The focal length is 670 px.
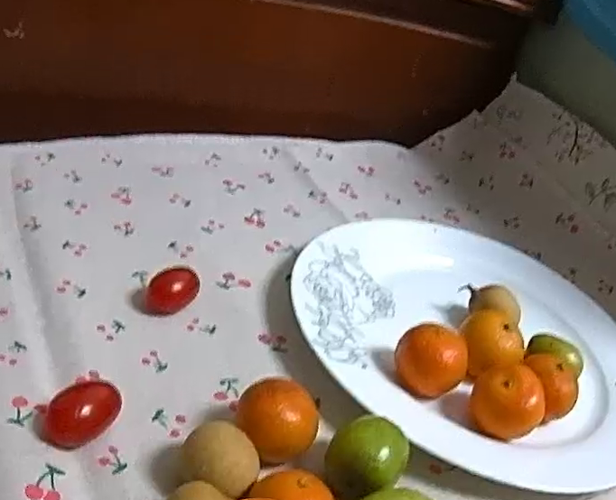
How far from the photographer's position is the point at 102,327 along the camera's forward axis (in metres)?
0.281

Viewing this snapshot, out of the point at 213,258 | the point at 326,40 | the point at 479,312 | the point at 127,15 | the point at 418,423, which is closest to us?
the point at 418,423

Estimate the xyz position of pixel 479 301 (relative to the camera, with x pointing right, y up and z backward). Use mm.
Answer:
(88, -25, -339)

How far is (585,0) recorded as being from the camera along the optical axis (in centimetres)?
47.0

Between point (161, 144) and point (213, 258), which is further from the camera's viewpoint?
point (161, 144)

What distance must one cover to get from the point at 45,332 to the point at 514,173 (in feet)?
1.182

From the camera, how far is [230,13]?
449mm

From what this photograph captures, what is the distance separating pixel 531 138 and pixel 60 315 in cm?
37.3

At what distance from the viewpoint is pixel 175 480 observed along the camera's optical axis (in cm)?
22.4

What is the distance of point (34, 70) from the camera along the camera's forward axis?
16.73 inches

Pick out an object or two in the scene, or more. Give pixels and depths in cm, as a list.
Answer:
- brown wooden headboard [167, 31]: 44.2 cm
- white plate [602, 446]: 28.4 cm

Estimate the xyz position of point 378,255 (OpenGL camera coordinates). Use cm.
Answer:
(3.9, -0.3, -37.8)

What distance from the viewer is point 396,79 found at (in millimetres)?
520

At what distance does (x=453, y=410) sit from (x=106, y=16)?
13.03 inches

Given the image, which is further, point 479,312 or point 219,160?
point 219,160

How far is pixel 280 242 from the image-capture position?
379 millimetres

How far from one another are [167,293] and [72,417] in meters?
0.088

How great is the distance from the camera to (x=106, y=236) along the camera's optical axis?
1.117 feet
